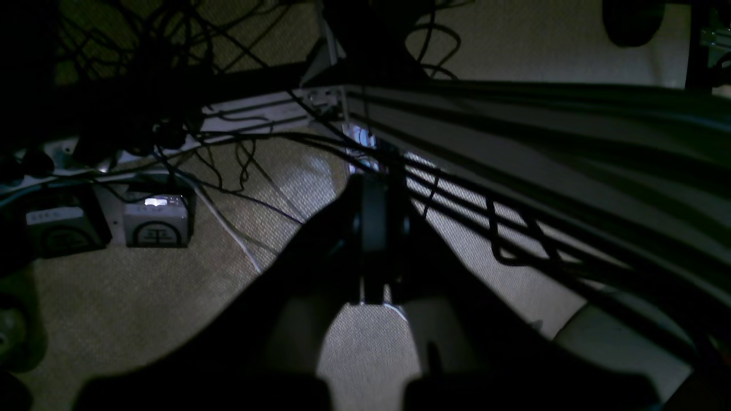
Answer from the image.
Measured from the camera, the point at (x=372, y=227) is 0.097 meters away.
